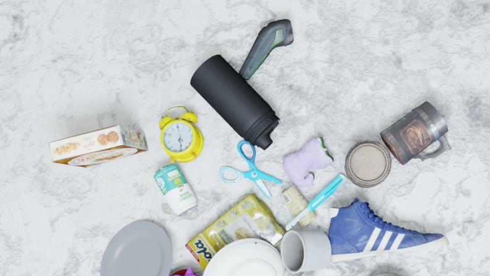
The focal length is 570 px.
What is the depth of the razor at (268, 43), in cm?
115.7
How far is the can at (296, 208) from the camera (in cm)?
115.3
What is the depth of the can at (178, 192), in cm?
116.6
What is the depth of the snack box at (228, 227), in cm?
116.0
